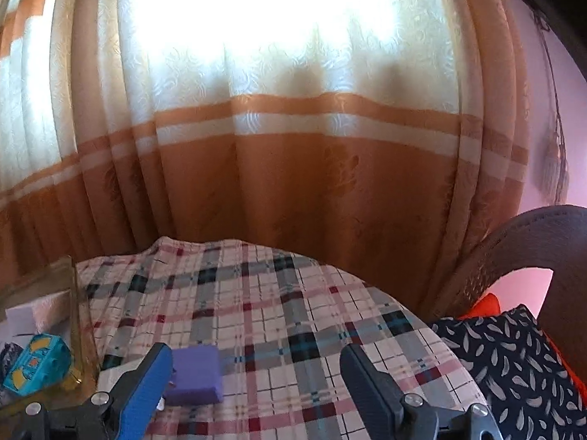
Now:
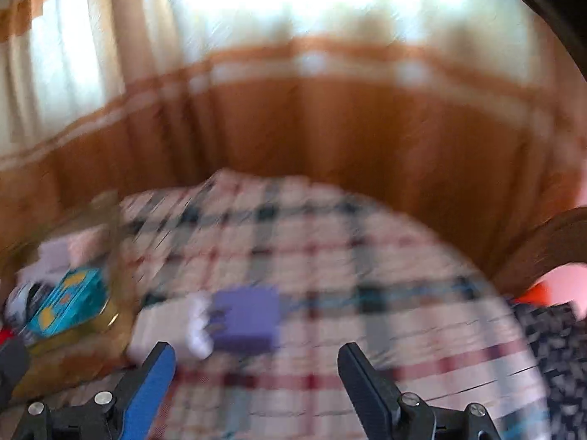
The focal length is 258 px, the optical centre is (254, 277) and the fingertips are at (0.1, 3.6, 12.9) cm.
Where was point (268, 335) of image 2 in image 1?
[214, 387]
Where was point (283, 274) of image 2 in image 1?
[225, 331]
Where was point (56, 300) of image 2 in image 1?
[26, 363]
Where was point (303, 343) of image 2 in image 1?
[245, 392]
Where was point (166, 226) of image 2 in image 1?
[117, 292]
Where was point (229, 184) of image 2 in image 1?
[173, 248]
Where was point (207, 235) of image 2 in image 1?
[155, 299]
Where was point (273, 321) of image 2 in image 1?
[218, 374]
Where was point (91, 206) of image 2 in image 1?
[50, 269]
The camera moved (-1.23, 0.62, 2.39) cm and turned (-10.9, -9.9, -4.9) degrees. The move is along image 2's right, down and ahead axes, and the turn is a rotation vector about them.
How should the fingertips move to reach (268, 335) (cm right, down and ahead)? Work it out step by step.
Same point in image 1: (214, 387)
Lens distortion: too large to triangulate
Depth ≈ 13.8 cm
Right of the camera = (x − centre x) × depth ÷ focal length = (268 − 254) × 13.8 ÷ 258 = 0.7 cm
Down from the camera = (y − centre y) × depth ÷ focal length = (335 − 277) × 13.8 ÷ 258 = 3.1 cm
From the fingertips = (right, down, depth) − fingertips = (0.7, 3.1, 13.8) − (0.1, 3.6, 12.9) = (0.6, -0.5, 0.9) cm
Between the fingers? maybe
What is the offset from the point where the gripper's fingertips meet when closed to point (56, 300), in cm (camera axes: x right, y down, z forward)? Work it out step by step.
Same point in image 1: (26, 363)
Lens distortion: too large to triangulate
Depth ≈ 14.8 cm
Right of the camera ≈ -14.6 cm
Down from the camera ≈ 1.7 cm
From the fingertips = (right, down, depth) − fingertips = (-14.6, 1.7, 14.8) − (0.1, 3.6, 12.9) = (-14.7, -1.9, 1.9) cm
Between the fingers? no
